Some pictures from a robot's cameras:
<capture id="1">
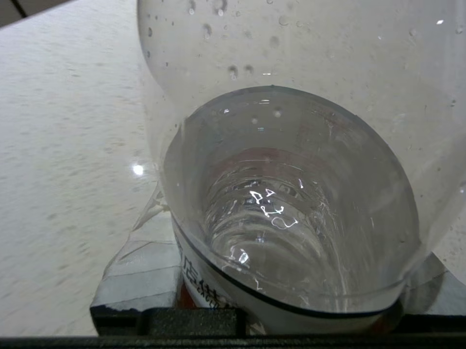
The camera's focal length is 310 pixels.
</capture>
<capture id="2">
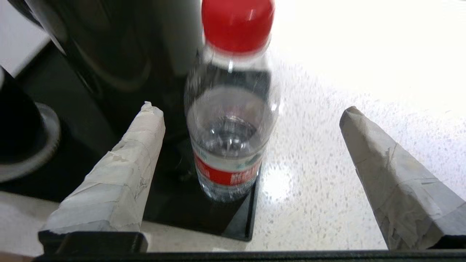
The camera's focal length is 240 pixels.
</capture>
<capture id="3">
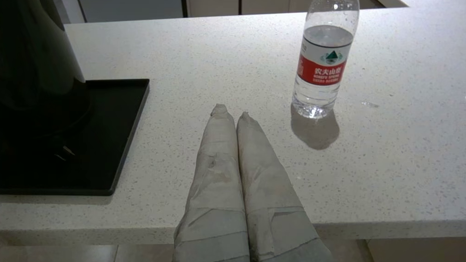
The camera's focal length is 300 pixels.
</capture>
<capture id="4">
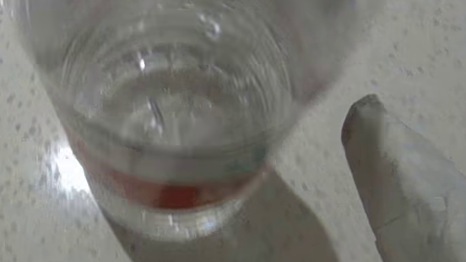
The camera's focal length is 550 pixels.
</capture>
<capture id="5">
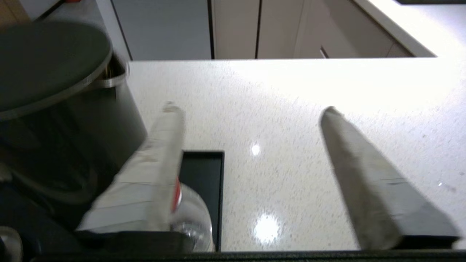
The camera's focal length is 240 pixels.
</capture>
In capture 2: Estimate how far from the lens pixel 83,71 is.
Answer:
7.4in
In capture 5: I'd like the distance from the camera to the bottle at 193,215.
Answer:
7.1in
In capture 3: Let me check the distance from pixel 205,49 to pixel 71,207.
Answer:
15.6in
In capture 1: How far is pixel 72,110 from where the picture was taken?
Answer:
9.1in
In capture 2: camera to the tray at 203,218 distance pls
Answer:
9.6in
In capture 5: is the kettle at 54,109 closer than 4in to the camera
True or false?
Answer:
False
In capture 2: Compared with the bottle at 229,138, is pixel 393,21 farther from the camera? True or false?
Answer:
True
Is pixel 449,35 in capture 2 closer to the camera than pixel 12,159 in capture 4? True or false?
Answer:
False
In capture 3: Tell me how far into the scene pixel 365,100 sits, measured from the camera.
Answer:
18.8in
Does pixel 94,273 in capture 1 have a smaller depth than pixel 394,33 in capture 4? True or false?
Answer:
True
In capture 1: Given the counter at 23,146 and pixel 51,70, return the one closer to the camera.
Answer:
The counter at 23,146
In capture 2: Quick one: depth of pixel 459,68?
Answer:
15.0in
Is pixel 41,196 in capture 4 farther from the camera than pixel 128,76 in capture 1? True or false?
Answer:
False
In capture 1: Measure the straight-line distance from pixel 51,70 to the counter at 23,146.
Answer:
3.0in
